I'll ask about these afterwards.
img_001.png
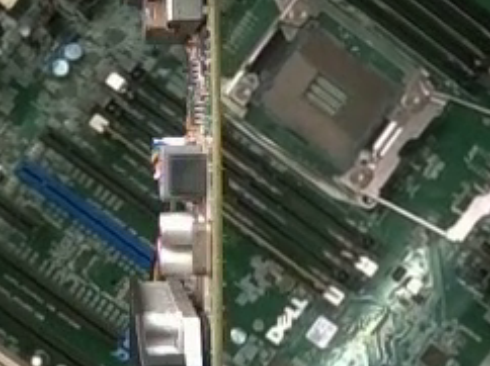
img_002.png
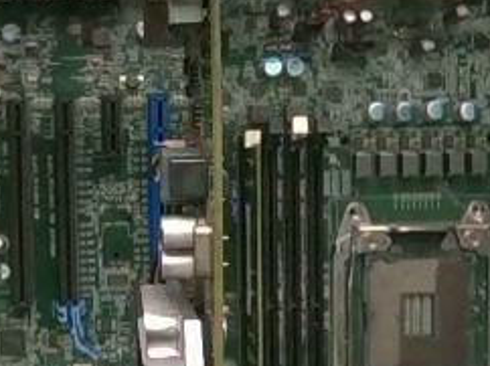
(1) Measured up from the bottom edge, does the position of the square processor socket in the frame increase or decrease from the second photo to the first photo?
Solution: increase
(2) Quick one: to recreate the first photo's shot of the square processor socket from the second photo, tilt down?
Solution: yes
